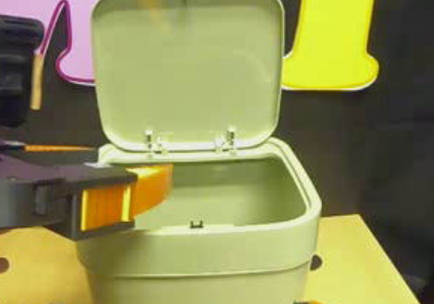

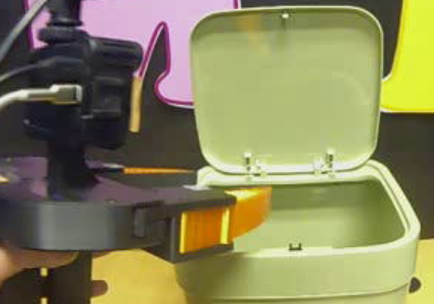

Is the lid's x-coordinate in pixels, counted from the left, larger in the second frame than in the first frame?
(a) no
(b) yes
b

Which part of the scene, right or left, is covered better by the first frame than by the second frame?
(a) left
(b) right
b

